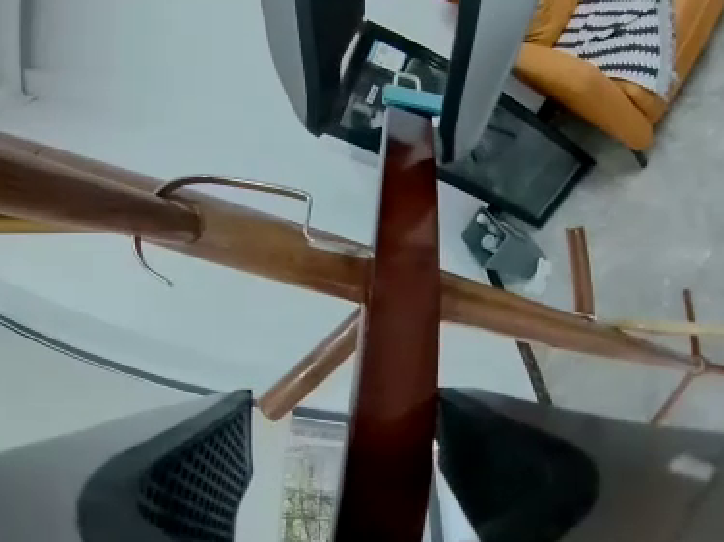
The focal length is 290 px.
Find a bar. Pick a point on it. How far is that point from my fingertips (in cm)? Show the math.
Where the fingertips would meet: at (358, 384), depth ≈ 11.0 cm
Bar: at (394, 336), depth ≈ 10.4 cm
Ahead = object depth - fingertip depth = 10.4 - 11.0 = -0.6 cm
Right of the fingertips ≈ 1.3 cm
Down from the fingertips ≈ -2.1 cm
Total distance = sqrt(ahead^2 + right^2 + down^2) = sqrt((-0.6)^2 + 1.3^2 + (-2.1)^2) = 2.5 cm
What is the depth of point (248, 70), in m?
1.13
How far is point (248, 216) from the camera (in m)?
0.13
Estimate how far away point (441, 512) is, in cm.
71.5
